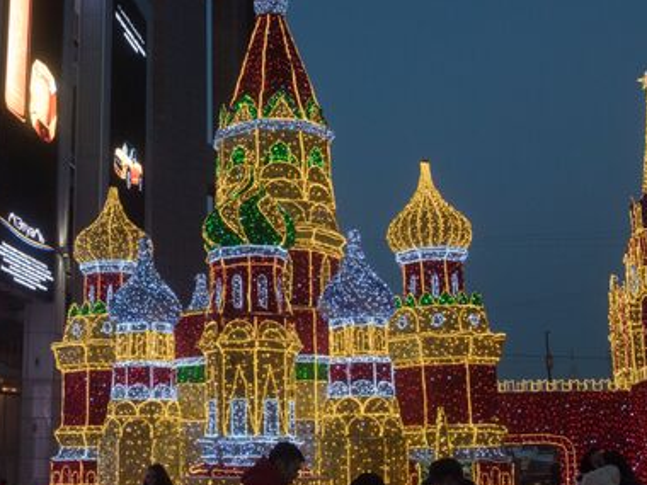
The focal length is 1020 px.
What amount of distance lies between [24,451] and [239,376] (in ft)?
50.2

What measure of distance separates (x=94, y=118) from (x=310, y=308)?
19.1 meters

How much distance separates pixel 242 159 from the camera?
709 inches

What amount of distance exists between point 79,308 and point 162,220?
80.7 feet

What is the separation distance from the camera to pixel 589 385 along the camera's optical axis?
957 inches

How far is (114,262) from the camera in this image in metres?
19.0

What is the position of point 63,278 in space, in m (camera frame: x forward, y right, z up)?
(28.69, -7.45, -1.05)

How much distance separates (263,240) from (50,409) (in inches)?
607

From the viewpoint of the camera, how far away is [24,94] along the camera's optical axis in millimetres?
25799

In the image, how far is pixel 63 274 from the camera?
28732 mm

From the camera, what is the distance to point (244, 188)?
17501 mm

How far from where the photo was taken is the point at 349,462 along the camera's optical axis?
14453mm

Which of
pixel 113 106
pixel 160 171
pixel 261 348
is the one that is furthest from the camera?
pixel 160 171

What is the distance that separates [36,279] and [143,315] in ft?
37.5

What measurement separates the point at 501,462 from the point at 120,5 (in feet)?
86.2

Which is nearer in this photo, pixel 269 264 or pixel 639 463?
pixel 269 264

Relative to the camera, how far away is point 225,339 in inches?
559

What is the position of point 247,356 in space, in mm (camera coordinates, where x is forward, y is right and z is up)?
(14128, -1055, -1576)

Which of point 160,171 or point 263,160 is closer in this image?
point 263,160

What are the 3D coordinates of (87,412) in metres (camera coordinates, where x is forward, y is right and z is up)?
(18.03, -4.22, -3.06)

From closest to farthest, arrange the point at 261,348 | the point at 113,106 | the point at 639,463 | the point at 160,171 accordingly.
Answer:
the point at 261,348, the point at 639,463, the point at 113,106, the point at 160,171

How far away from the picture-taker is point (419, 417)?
1659 cm
